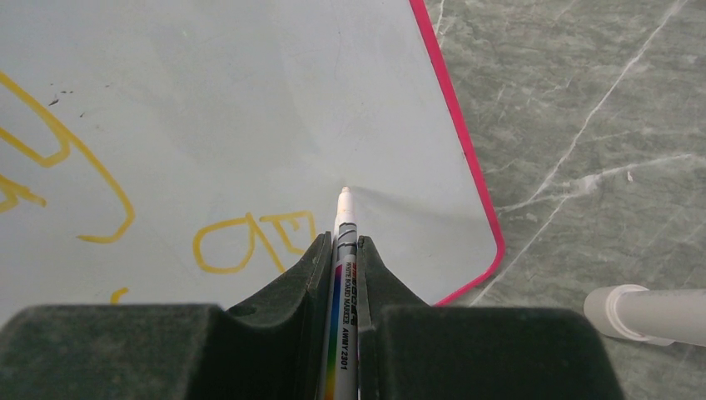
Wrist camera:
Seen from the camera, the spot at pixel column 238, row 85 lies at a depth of 15.8 centimeters.
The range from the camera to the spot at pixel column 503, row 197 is 30.2 centimeters.
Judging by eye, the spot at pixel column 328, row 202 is 19.8 centimeters from the camera.
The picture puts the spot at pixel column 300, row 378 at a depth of 7.0 centimeters.
